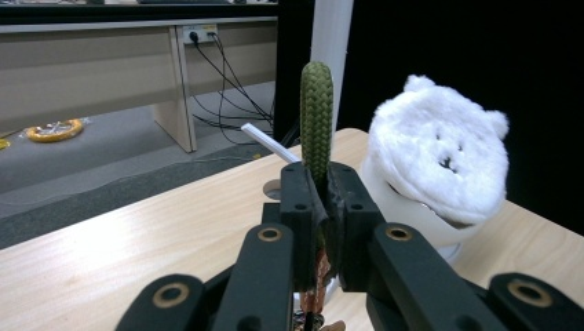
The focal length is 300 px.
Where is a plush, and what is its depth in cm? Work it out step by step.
Pixel: (437, 152)
Edge pixels: (373, 118), (504, 180)
Span in pixels = √((504 − 373)² + (180 − 118)²) = 145 px
Physical span ≈ 14.3 cm
Distance from the camera = focal length × physical span ÷ span in pixels = 300 × 14.3 ÷ 145 = 29.6 cm
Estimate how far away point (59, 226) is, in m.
1.19
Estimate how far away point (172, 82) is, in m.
1.47
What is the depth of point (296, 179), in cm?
9.7
